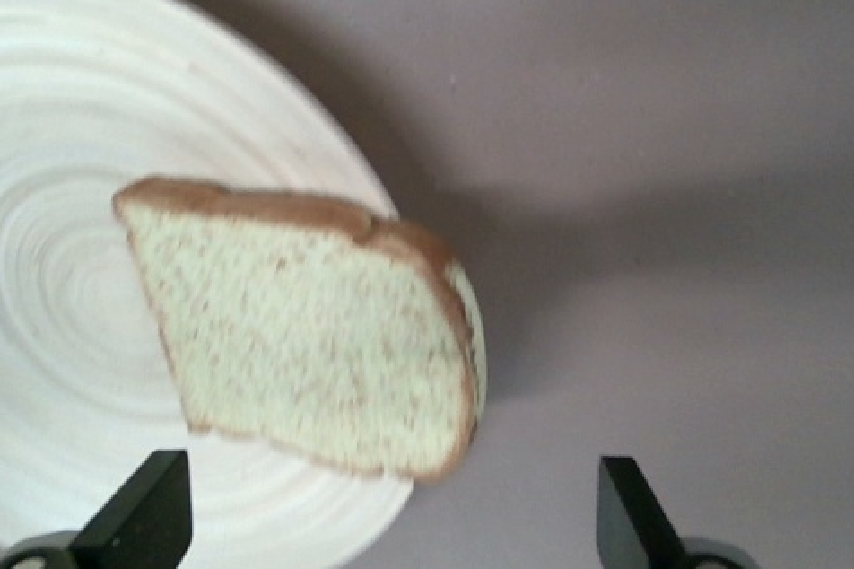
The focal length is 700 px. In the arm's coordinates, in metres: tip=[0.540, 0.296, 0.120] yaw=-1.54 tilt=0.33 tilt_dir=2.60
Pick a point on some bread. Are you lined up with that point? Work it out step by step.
Bread: pixel (313, 331)
Spot straight below the gripper: (446, 326)
Offset right in the picture ≈ -0.049 m
Offset up in the picture ≈ -0.013 m
Picture right, in the arm's axes = (cos(yaw), sin(yaw)) = (cos(-1.54), sin(-1.54)) = (0.031, -1.000)
Picture up, in the arm's axes = (-sin(yaw), cos(yaw)) = (1.000, 0.031)
Move = offset right × picture right + offset up × picture up = -0.049 × (0.031, -1.000) + (-0.013) × (1.000, 0.031) = (-0.015, 0.049) m
Target = tip + move = (0.540, 0.296) + (-0.015, 0.049) = (0.525, 0.345) m
Distance to move = √((-0.015)² + 0.049²) = 0.051 m
Lined up (within 0.02 m)? 0.051 ≥ 0.02, so no
